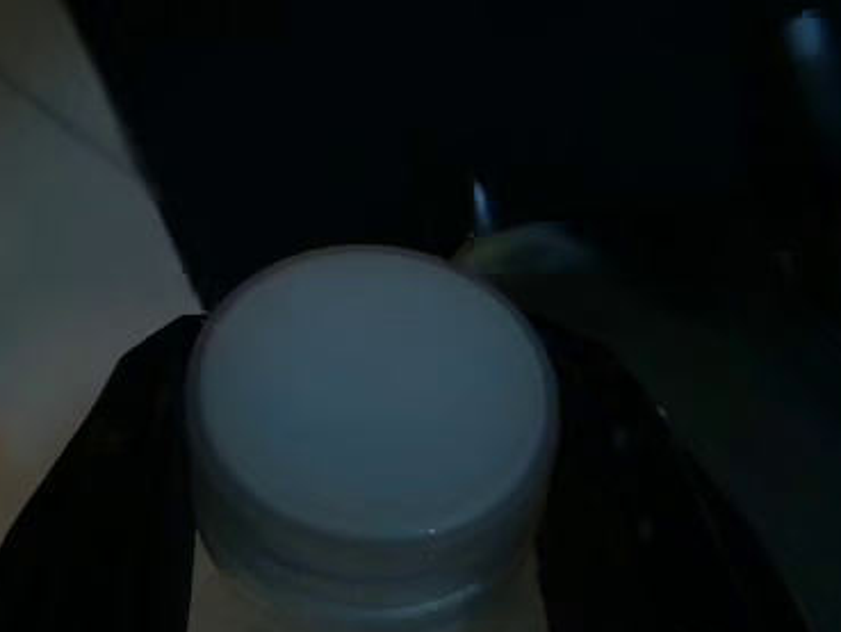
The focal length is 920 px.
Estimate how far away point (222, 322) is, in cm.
9.4
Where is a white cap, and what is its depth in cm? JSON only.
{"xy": [370, 418], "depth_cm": 8.4}
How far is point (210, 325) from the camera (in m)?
0.095
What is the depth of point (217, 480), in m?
0.082
